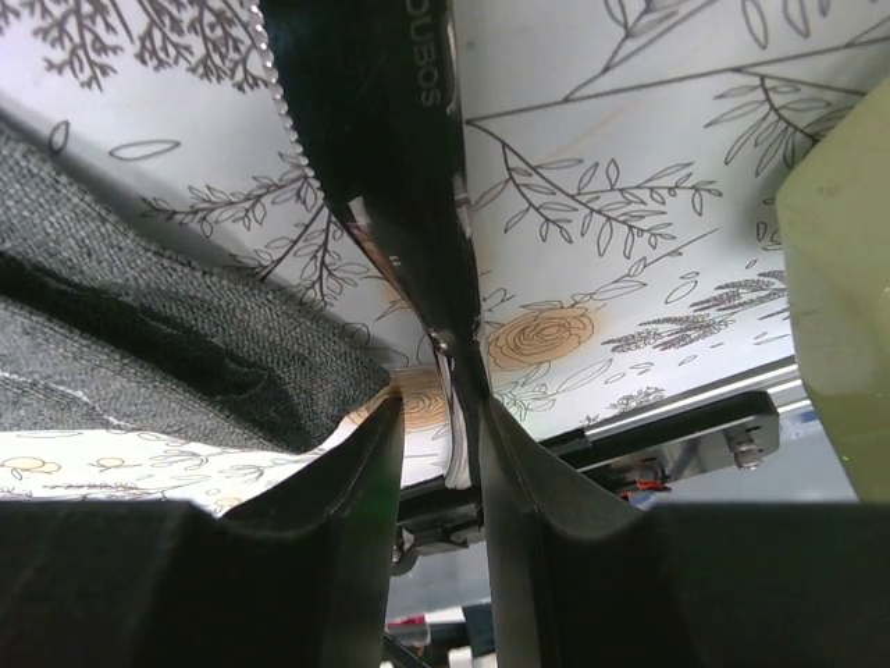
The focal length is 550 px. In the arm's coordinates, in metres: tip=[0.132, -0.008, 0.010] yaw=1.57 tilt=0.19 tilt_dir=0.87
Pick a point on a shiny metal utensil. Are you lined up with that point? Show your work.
Shiny metal utensil: at (363, 82)
Going straight down, the gripper lands at: (438, 399)
Offset right in the picture ≈ -0.008 m
Offset up in the picture ≈ 0.096 m
Picture right, in the arm's axes = (cos(yaw), sin(yaw)) = (cos(1.57), sin(1.57)) = (0.001, 1.000)
Picture up, in the arm's axes = (-sin(yaw), cos(yaw)) = (-1.000, 0.001)
Move = offset right × picture right + offset up × picture up = -0.008 × (0.001, 1.000) + 0.096 × (-1.000, 0.001) = (-0.096, -0.008) m
Target = tip + move = (0.132, -0.008) + (-0.096, -0.008) = (0.036, -0.016) m
Distance to move = √((-0.096)² + (-0.008)²) = 0.096 m
Lined up (within 0.02 m)? 0.096 ≥ 0.02, so no
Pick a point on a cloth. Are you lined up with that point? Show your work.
Cloth: at (125, 334)
Going straight down, the gripper lands at: (438, 399)
Offset right in the picture ≈ -0.053 m
Offset up in the picture ≈ 0.060 m
Picture right, in the arm's axes = (cos(yaw), sin(yaw)) = (cos(1.57), sin(1.57)) = (0.001, 1.000)
Picture up, in the arm's axes = (-sin(yaw), cos(yaw)) = (-1.000, 0.001)
Move = offset right × picture right + offset up × picture up = -0.053 × (0.001, 1.000) + 0.060 × (-1.000, 0.001) = (-0.060, -0.053) m
Target = tip + move = (0.132, -0.008) + (-0.060, -0.053) = (0.072, -0.061) m
Distance to move = √((-0.060)² + (-0.053)²) = 0.080 m
Lined up (within 0.02 m)? 0.080 ≥ 0.02, so no
